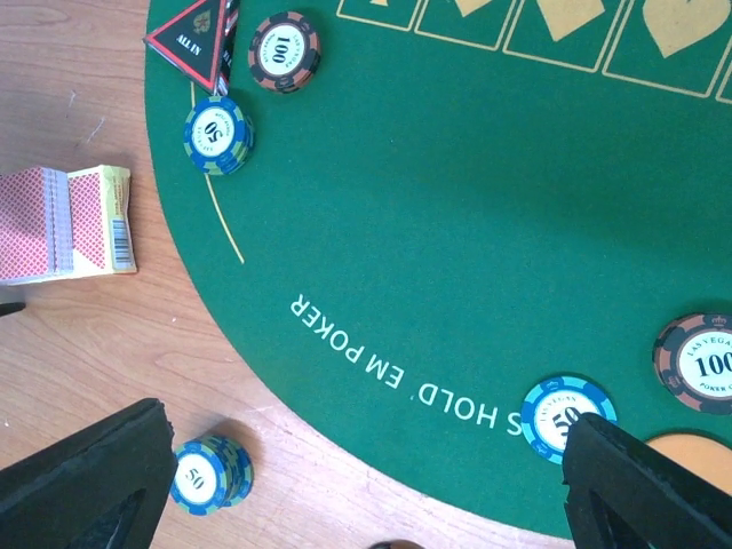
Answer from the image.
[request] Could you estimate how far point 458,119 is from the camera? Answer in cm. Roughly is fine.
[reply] 22
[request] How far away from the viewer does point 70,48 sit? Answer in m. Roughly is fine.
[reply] 0.30
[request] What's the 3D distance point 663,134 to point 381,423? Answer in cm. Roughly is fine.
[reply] 19
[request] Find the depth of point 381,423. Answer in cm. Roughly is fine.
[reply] 23
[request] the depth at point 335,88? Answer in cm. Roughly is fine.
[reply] 24
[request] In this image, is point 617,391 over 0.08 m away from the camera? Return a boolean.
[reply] True
